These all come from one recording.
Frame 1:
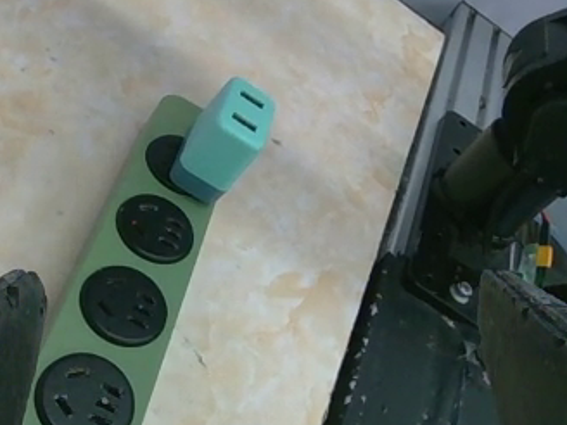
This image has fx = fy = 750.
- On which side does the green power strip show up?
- Left.
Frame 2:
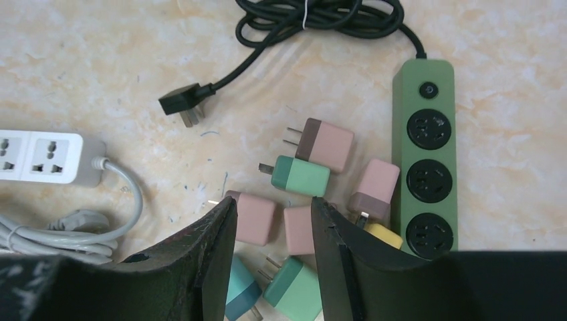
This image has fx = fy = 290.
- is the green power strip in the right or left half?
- Right.
